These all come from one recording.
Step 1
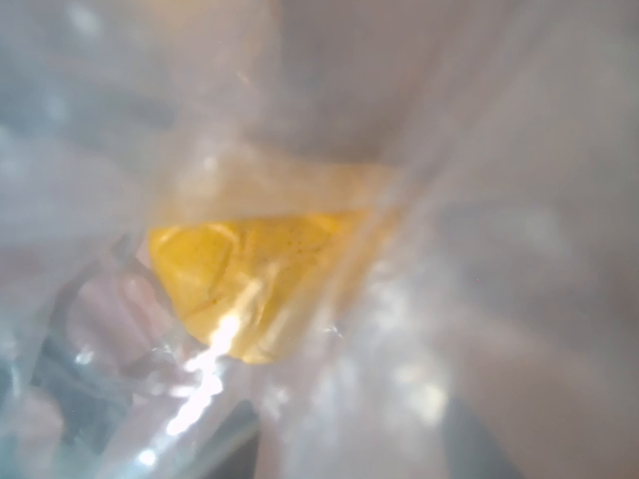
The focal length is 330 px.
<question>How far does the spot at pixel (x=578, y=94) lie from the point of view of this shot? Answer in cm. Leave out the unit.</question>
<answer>8.5</answer>
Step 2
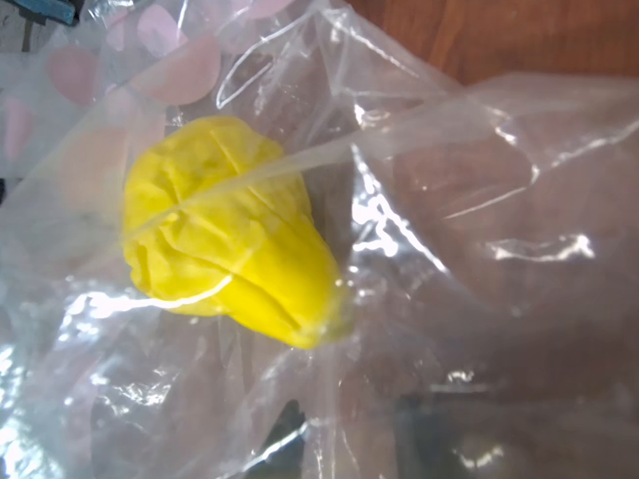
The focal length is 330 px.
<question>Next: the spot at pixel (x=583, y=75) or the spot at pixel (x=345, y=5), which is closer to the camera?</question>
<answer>spot at pixel (x=583, y=75)</answer>
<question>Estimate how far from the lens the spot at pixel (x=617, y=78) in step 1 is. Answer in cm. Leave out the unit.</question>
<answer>7.9</answer>
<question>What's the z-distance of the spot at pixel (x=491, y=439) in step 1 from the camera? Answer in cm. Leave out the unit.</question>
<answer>7.2</answer>
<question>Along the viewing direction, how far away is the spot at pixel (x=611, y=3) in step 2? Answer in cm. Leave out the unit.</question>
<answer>6.4</answer>
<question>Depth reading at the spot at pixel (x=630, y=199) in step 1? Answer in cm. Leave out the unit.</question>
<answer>8.4</answer>
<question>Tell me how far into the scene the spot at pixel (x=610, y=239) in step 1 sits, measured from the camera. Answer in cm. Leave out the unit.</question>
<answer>8.8</answer>
